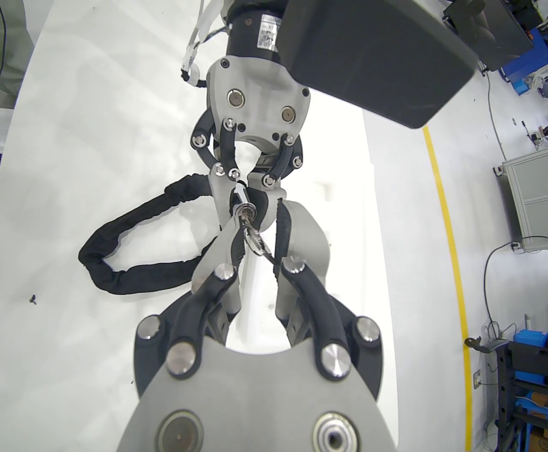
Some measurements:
Prompt: Taking 5 cm as the threshold, is the white sticker seen at <267, 39> beyond it from the camera?
a: Yes b: No
Response: a

Prompt: From where this photo was taken, how far away is point <468, 104>?
a: 197.8 cm b: 318.0 cm
Response: a

Prompt: Which of point <96, 257> and point <391, 123> is at the front, depth-wise?
a: point <391, 123> b: point <96, 257>
Response: b

